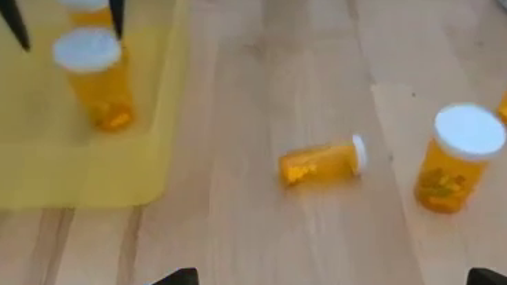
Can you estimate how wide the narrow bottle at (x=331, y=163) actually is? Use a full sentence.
The breadth of the narrow bottle at (x=331, y=163) is about 2.7 cm.
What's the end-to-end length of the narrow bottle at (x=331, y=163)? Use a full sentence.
At its longest, the narrow bottle at (x=331, y=163) measures roughly 6.4 cm.
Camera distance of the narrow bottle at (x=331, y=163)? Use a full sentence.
The distance from the camera to the narrow bottle at (x=331, y=163) is 32.9 cm.
